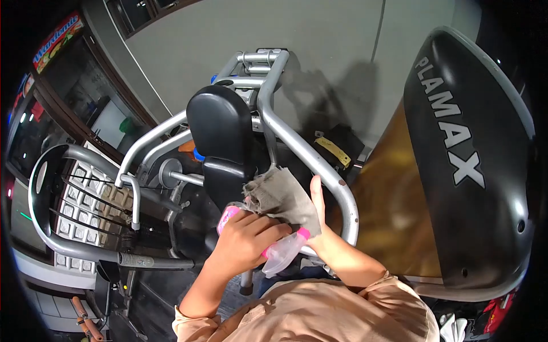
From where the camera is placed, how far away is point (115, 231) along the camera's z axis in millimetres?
951

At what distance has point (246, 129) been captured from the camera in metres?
0.549

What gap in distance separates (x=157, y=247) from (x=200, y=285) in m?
1.226

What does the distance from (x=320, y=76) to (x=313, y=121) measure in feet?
1.328

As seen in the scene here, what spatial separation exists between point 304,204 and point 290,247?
8.4cm

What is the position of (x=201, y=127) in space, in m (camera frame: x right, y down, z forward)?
(-0.258, -0.190, 0.578)

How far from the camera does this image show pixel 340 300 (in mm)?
256

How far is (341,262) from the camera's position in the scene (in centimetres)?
31.3

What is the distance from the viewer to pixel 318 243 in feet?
1.082

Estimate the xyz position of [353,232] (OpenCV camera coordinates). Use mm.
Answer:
(209, 135, 404)

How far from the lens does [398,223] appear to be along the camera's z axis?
350 millimetres

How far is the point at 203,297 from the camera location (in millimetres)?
264

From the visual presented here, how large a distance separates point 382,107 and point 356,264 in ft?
3.405

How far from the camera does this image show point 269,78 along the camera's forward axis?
0.609 metres

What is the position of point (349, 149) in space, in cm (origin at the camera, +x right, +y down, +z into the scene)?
(58.2, -22.4, 122.0)

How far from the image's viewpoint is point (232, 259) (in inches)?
9.32
